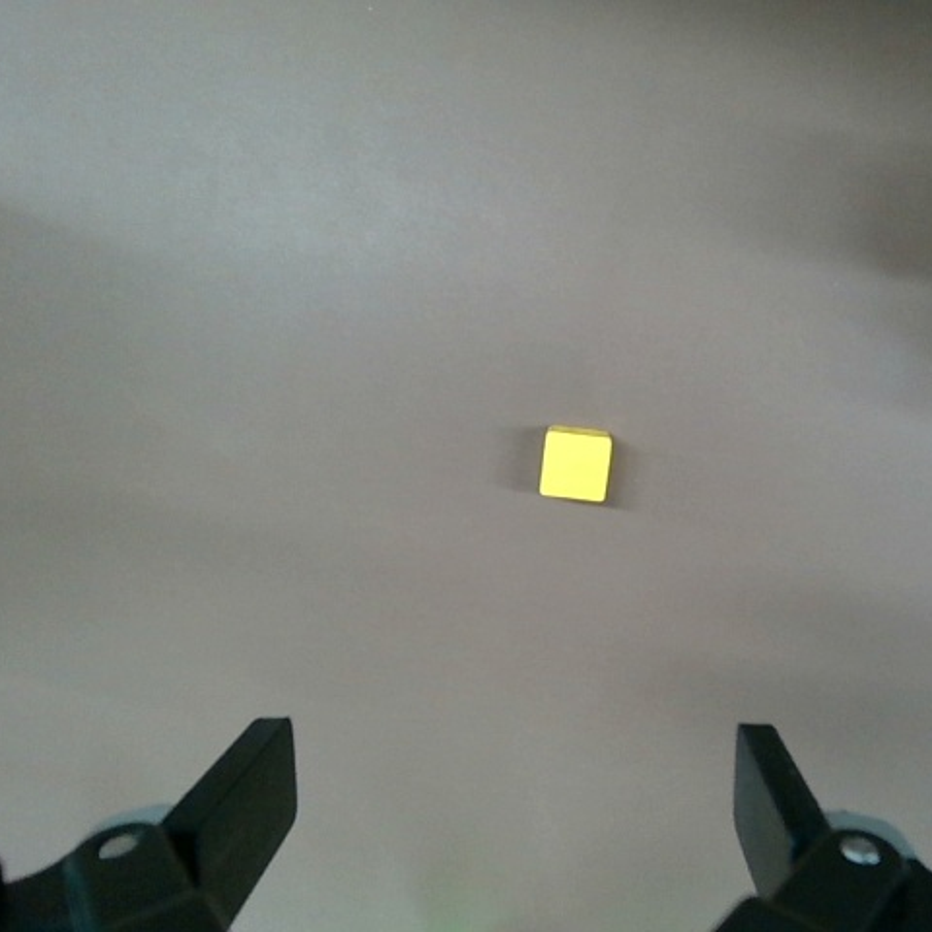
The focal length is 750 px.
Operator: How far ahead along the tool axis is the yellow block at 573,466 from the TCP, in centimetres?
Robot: 41.8 cm
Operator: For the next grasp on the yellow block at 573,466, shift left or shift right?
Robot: Right
